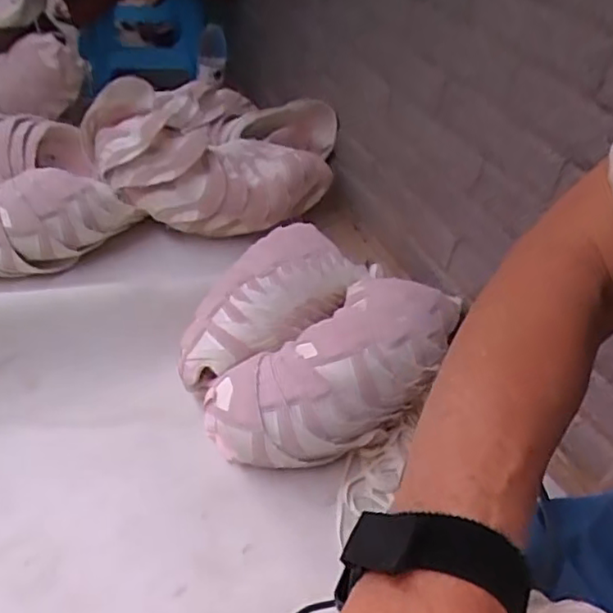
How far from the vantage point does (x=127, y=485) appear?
73.9 cm

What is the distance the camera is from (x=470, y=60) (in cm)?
94.6

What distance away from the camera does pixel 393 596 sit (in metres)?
0.207

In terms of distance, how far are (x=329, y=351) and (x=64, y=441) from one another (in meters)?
0.355

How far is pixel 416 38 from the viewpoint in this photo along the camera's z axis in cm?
92.1

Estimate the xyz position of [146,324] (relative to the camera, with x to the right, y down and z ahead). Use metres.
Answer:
(-0.225, 0.025, 0.875)

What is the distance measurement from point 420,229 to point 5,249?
66.8cm

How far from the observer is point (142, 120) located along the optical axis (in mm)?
1024

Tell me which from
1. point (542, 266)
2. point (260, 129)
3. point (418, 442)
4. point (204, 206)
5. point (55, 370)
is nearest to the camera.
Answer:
point (418, 442)

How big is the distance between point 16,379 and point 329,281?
42.4 cm

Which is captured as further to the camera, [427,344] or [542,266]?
[427,344]

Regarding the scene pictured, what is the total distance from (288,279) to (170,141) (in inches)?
17.04

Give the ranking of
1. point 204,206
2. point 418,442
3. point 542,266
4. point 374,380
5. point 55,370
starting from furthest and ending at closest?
point 204,206 → point 55,370 → point 374,380 → point 542,266 → point 418,442

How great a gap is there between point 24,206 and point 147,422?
1.339 feet

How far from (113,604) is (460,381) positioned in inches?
21.02

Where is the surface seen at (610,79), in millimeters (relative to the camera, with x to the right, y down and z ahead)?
(327, -245, 672)

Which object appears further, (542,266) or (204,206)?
(204,206)

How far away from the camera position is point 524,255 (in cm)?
30.1

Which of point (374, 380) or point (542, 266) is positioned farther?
point (374, 380)

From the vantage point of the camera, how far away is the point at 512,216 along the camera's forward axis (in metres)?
0.882

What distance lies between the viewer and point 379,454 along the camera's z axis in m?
0.791

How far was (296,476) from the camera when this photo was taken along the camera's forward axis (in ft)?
2.494

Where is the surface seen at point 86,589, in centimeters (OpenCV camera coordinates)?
(-22.7, 29.2, 64.2)
